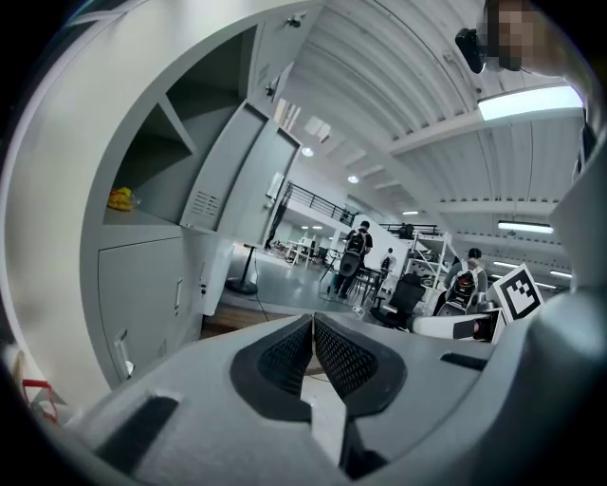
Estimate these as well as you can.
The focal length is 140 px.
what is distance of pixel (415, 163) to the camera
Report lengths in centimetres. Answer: Around 182.6 centimetres.
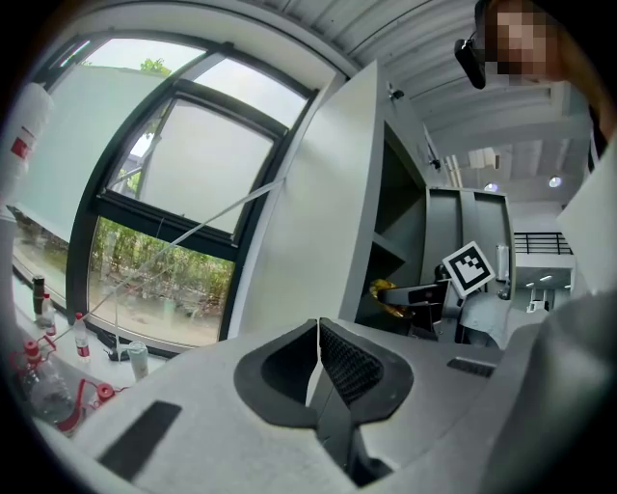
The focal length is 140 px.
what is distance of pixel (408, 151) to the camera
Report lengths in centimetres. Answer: Around 27.0 centimetres.
